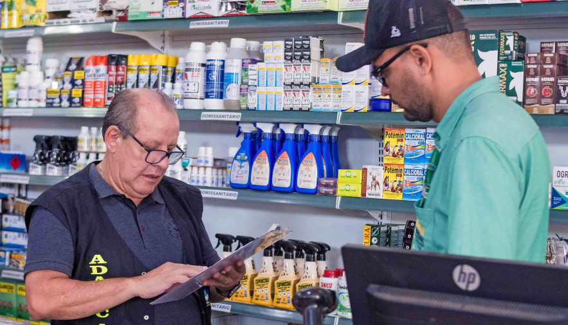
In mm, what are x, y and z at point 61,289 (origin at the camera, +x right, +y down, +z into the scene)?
(-641, 365, 1773)

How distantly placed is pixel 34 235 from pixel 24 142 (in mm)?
3048

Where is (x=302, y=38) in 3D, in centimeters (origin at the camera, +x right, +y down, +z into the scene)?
(9, -61, 303)

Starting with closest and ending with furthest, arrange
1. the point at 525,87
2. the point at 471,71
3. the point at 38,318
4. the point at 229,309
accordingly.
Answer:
the point at 471,71, the point at 38,318, the point at 525,87, the point at 229,309

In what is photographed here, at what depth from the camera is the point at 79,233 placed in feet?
6.22

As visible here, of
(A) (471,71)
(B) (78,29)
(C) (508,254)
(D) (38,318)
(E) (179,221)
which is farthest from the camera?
(B) (78,29)

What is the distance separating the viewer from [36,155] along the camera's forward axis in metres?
4.00

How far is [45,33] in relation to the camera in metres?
3.92

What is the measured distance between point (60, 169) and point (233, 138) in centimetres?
113

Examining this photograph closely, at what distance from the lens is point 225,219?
3854mm

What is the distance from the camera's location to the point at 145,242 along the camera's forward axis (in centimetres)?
201

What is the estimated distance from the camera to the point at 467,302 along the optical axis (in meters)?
0.82

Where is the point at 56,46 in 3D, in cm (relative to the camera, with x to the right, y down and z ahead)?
(-166, -85, 449)

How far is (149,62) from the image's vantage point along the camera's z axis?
357 centimetres

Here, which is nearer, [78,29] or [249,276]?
[249,276]

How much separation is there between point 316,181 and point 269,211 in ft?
2.27

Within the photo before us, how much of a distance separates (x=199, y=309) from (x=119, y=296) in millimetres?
383

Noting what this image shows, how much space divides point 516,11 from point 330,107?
0.94 metres

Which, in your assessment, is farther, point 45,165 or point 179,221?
point 45,165

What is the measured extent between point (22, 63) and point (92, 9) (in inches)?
37.2

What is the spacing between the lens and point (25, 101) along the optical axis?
401 centimetres

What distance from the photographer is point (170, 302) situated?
1.99 m
